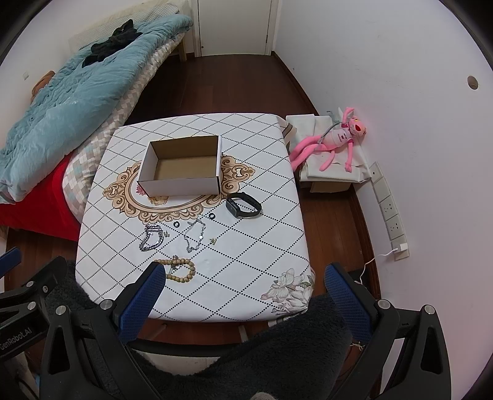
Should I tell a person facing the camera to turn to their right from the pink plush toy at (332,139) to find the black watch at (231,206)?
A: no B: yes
B
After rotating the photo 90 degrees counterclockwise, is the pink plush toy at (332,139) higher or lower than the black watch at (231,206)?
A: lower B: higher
B
